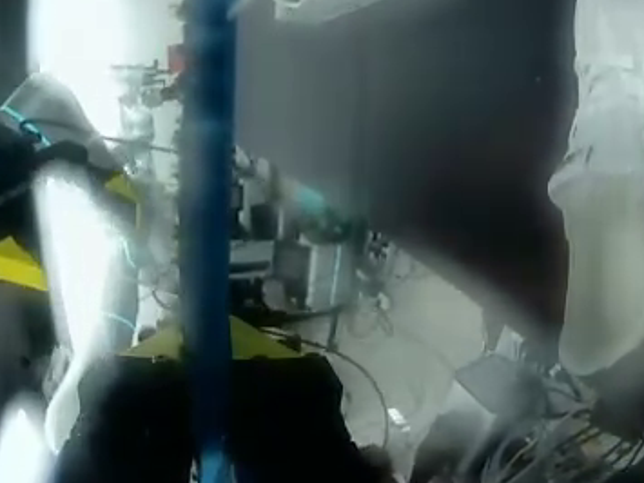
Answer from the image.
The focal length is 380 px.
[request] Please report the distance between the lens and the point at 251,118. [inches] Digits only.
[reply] 51.7
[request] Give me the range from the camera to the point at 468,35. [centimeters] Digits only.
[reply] 39.5
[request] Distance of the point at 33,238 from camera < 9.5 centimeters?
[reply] No
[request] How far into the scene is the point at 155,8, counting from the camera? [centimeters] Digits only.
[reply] 367.5
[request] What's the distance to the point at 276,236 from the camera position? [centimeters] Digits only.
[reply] 258.9
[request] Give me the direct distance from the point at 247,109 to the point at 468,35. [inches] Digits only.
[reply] 43.5
